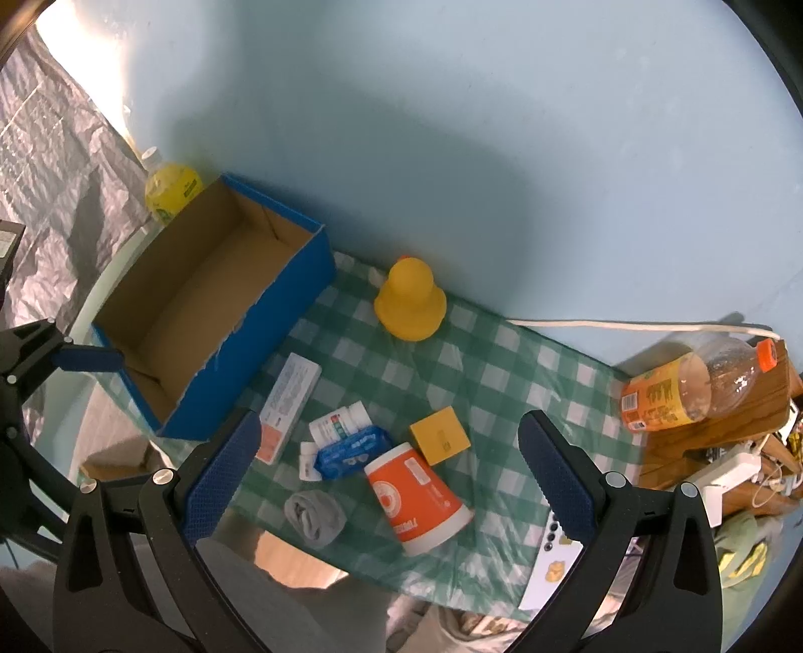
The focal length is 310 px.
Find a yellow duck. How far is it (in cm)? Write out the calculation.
Position in the image: (412, 302)
Endpoints: (395, 336), (430, 268)
Apparent size = √((430 - 395)² + (336 - 268)²) = 76 px
True size ≈ 8.9 cm
Distance = focal length · true size / apparent size = 310 · 8.9 / 76 = 36.3 cm
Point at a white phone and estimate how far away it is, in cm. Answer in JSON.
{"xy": [550, 568], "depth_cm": 27.1}
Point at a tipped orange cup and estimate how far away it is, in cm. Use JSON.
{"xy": [419, 495], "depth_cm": 26.2}
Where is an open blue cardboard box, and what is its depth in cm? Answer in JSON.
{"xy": [258, 358], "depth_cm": 35.5}
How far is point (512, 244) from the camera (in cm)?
26.7
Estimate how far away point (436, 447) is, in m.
0.302
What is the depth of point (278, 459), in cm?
32.5
